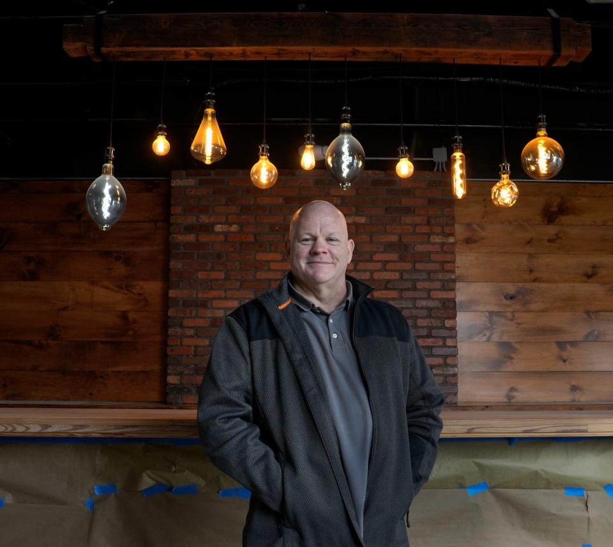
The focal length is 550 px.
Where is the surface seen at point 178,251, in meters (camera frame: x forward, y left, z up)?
(4.04, 0.94, 0.16)

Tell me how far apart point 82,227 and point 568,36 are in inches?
137

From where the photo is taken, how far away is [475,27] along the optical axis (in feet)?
7.93

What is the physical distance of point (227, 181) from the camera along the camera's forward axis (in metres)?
4.09

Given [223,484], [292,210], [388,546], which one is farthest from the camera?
[292,210]

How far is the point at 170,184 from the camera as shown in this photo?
4.26 meters

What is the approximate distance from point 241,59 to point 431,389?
1.76m

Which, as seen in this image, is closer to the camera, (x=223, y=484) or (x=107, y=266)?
(x=223, y=484)

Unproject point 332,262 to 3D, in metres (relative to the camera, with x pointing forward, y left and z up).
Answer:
(1.47, -0.07, 0.03)

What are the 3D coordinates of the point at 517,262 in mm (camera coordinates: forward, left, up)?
(4219, -1618, 88)

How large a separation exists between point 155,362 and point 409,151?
247cm

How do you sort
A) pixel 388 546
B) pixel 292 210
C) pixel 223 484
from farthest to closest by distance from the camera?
pixel 292 210, pixel 223 484, pixel 388 546

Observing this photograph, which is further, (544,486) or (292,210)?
(292,210)

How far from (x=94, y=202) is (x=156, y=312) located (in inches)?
81.7

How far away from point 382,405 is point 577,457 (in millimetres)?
1153

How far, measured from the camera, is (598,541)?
199 cm

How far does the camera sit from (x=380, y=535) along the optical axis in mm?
1269

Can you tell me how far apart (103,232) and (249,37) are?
2.37 m

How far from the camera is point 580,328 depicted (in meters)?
4.17

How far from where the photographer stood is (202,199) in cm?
407

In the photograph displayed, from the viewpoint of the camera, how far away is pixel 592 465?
2035mm

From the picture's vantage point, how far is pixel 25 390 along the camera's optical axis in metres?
4.10

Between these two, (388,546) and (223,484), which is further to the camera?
(223,484)
